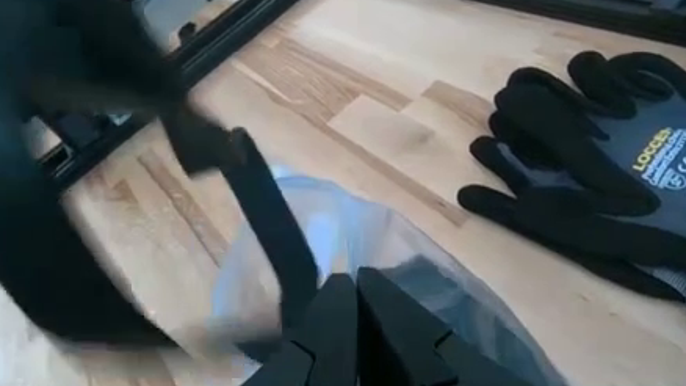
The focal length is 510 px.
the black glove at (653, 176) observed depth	0.29 meters
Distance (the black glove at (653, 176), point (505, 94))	0.10 meters
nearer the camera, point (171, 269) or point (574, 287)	point (574, 287)
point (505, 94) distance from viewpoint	0.35 meters
